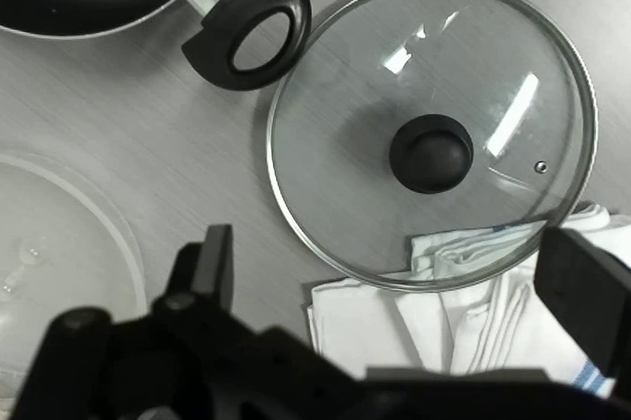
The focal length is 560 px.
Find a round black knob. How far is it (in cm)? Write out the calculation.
Pixel: (431, 150)
Endpoints: (389, 154), (472, 154)
Apparent span = 472 - 389 = 83 px
True span ≈ 5.7 cm
Depth = focal length · true span / apparent span = 560 · 5.7 / 83 = 38.5 cm
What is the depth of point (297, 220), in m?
0.483
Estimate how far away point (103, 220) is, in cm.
43.7
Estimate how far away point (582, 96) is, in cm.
42.3
